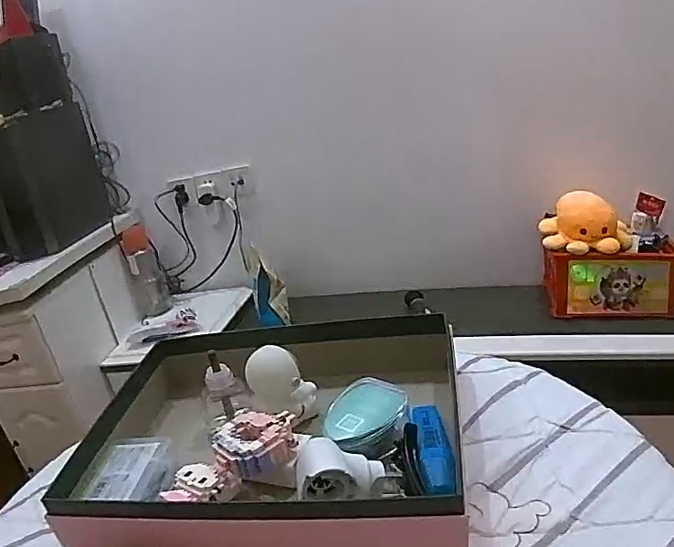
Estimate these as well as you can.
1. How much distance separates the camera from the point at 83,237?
about 54.3 inches
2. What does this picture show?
It shows an open box of assorted small items on a white, patterned surface in a room, with a plush octopus on a red box in the background.
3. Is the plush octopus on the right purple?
No, it's orange.
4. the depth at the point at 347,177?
about 56.9 inches
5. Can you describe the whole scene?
An open box with pink outer sides sits on a white surface with grey stripes, holding a white figure, a teal container, a blue object and other small things. Behind it is a plain pale wall with cables plugged into outlets, and a white drawer unit with large black objects on top stands on the left. On the right, an orange octopus plush rests on a red box with a cartoon picture on it.
